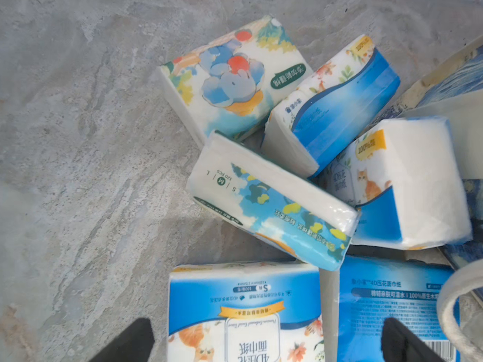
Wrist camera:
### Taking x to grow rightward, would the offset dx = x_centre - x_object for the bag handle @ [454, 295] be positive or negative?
negative

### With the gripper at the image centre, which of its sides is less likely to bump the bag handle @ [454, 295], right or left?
left

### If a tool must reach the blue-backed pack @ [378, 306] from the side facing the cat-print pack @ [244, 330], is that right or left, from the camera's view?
left

